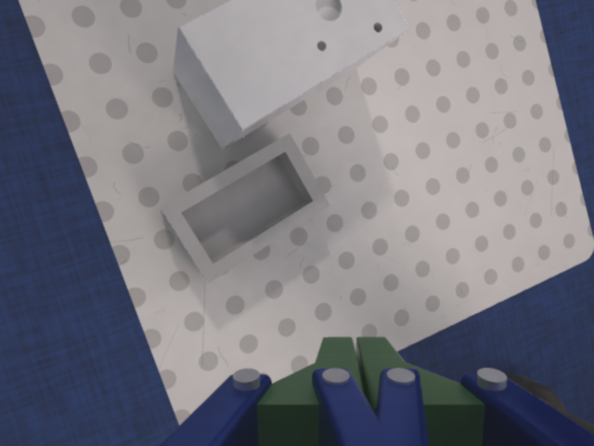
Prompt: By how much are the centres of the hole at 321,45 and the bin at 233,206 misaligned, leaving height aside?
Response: ~8.6 centimetres

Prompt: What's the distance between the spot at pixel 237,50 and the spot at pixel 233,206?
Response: ~9.6 centimetres

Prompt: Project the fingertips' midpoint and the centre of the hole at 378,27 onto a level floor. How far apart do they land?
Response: ~15.3 centimetres

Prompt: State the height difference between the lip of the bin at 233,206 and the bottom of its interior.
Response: ~1.7 centimetres

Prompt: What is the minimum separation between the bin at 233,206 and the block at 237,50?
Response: ~1.2 centimetres

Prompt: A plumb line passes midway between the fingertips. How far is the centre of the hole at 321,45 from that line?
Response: ~12.9 centimetres

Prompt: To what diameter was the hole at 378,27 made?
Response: ~0.5 centimetres

